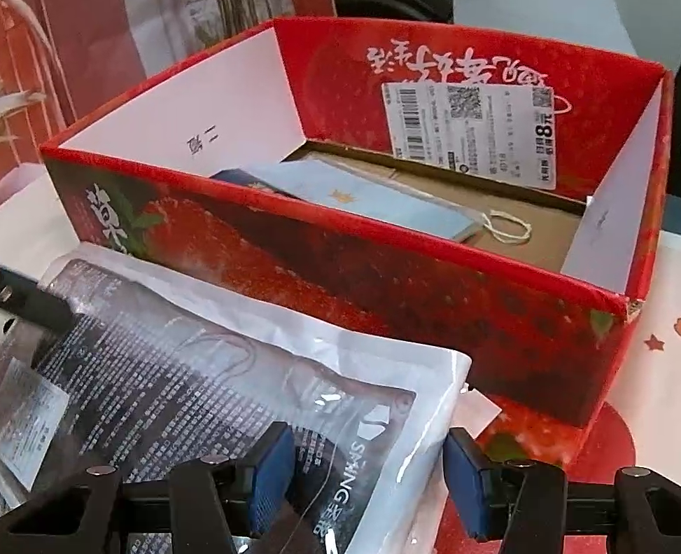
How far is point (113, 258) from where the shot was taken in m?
0.249

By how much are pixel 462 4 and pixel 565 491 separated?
2.822ft

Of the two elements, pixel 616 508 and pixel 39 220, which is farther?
pixel 39 220

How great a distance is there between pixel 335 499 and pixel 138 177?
15.7cm

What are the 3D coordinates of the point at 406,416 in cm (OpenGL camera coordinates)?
(1.8, -3.8, -13.8)

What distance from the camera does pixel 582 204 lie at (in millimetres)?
339

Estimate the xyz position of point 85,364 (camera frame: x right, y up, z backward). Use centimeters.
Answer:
(-10.6, -3.4, -19.7)

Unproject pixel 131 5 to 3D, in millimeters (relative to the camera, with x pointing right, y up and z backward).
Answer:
(-267, 349, -564)

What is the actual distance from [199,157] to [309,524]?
293 mm

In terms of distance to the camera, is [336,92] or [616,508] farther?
[336,92]

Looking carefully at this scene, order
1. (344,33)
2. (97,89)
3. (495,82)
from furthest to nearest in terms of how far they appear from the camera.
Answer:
1. (97,89)
2. (344,33)
3. (495,82)

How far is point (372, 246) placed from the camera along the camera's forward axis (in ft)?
0.522

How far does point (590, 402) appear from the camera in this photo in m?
0.148

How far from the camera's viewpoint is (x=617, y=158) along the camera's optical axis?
298 mm

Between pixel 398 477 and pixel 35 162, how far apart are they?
590 millimetres

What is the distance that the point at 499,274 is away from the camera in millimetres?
138

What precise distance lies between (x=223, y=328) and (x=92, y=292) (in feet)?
0.295

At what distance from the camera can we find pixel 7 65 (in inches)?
18.14

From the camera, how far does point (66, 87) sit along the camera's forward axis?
0.537 meters

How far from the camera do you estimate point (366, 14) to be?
920 millimetres

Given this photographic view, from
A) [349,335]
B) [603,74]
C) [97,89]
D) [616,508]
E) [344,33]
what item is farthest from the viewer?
[97,89]

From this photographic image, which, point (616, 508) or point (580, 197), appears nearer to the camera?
point (616, 508)

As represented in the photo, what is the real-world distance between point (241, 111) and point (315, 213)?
0.256m
